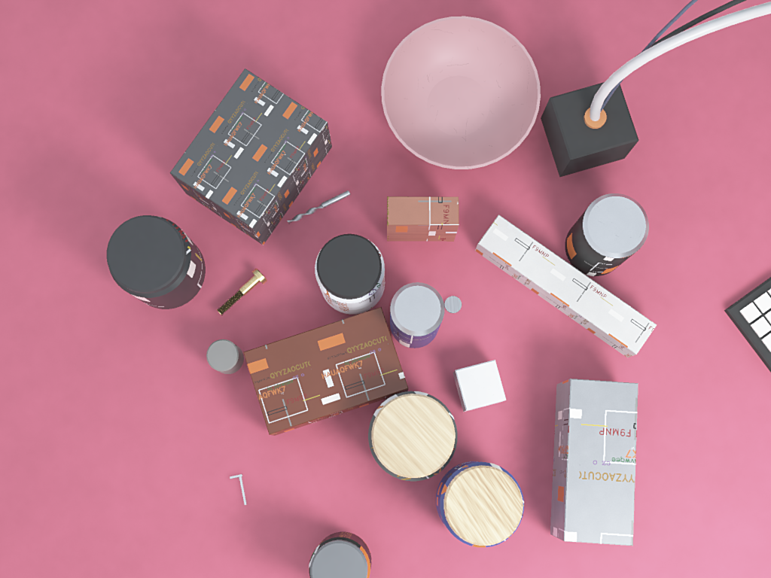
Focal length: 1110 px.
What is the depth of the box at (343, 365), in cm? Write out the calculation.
Actual size ≈ 14.9 cm
Endpoints: (257, 394), (394, 349)
Size in pixels = sqrt((394 - 257)^2 + (394 - 349)^2) = 144 px
Depth = focal length * actual size / size in pixels = 1110 * 14.9 / 144 = 114.9 cm
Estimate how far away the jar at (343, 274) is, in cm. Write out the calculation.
Actual size ≈ 6.8 cm
Endpoints: (315, 274), (384, 274)
Size in pixels = 384 - 315 = 69 px
Depth = focal length * actual size / size in pixels = 1110 * 6.8 / 69 = 109.4 cm
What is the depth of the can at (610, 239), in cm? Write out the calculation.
Actual size ≈ 6.3 cm
Endpoints: (583, 212), (628, 257)
Size in pixels = sqrt((628 - 583)^2 + (257 - 212)^2) = 64 px
Depth = focal length * actual size / size in pixels = 1110 * 6.3 / 64 = 109.3 cm
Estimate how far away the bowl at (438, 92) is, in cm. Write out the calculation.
Actual size ≈ 17.1 cm
Endpoints: (382, 92), (540, 92)
Size in pixels = 540 - 382 = 158 px
Depth = focal length * actual size / size in pixels = 1110 * 17.1 / 158 = 120.1 cm
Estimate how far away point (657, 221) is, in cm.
122.5
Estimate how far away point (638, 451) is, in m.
1.19
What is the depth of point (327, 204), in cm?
122.2
